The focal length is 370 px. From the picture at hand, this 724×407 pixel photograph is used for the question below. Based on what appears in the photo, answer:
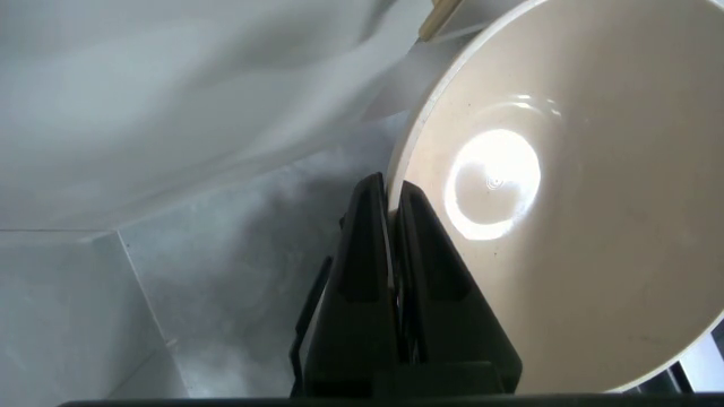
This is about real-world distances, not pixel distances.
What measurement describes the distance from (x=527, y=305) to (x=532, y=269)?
0.70 inches

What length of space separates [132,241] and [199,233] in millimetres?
109

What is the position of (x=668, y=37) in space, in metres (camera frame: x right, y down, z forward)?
(0.103, -0.058, 0.124)

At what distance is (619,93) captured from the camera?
14.9cm

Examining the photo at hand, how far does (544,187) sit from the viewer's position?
0.584ft

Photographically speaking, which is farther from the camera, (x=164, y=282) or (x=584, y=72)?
(x=164, y=282)

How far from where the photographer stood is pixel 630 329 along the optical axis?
15.3 centimetres

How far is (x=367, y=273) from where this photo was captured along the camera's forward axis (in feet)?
0.284

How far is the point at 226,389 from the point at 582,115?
76.2 centimetres

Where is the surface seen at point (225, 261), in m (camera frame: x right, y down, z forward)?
(-0.260, 0.102, 0.681)

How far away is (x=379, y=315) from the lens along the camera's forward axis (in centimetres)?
7.6

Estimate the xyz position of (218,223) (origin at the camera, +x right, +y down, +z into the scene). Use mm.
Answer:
(-270, 30, 674)

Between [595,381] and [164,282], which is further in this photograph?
[164,282]

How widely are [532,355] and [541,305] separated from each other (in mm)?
25

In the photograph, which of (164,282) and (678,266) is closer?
(678,266)

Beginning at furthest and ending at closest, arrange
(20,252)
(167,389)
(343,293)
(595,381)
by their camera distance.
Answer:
(167,389)
(20,252)
(595,381)
(343,293)

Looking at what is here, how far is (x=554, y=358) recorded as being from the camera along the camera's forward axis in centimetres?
15.4

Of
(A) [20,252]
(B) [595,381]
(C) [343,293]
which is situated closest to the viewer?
(C) [343,293]

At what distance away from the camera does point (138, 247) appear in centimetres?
63.4

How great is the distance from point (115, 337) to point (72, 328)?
9.3cm

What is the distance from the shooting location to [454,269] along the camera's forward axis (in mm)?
86

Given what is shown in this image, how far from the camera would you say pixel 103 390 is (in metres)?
0.432
